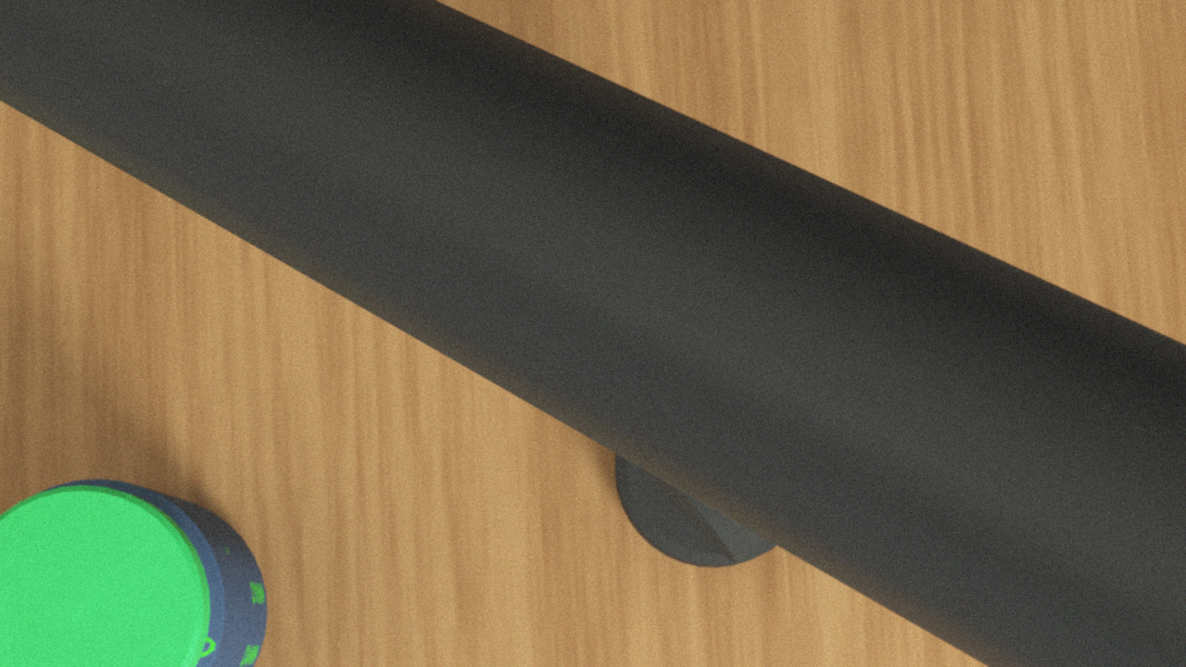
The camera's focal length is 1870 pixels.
Guess how far the spot at pixel (763, 379) is from the lens.
0.216 m.
Where along the depth axis is the spot at pixel (201, 532), counting from the camera?
0.635 m.
Tell me how far into the scene the spot at pixel (11, 594) sits, measured from the camera.
0.611 m.
Say which is nearer to the lens: the spot at pixel (204, 627) or the spot at pixel (1095, 456).
The spot at pixel (1095, 456).
For this image, determine the depth of the spot at pixel (166, 385).
0.732 m.
